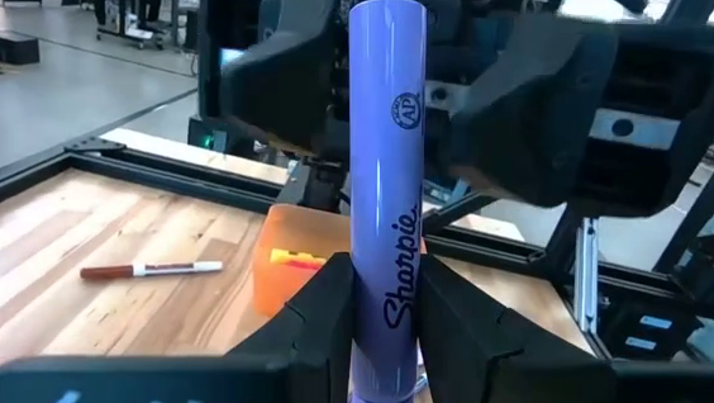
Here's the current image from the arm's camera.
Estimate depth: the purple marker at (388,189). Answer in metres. 0.09 m from the camera.
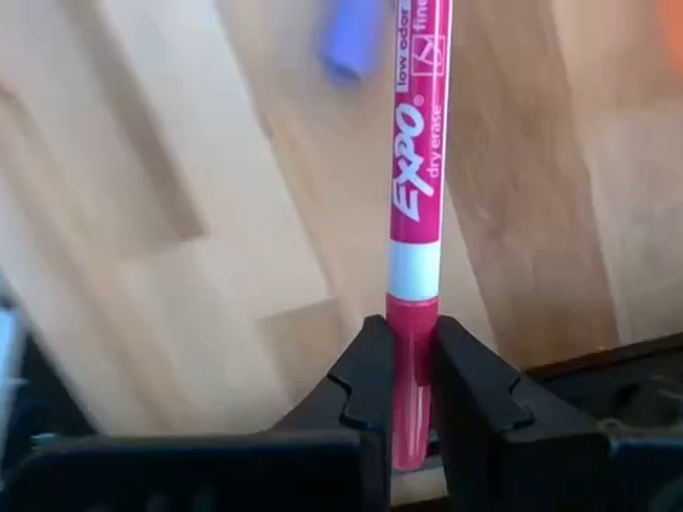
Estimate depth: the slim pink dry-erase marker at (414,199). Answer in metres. 0.09 m from the camera.
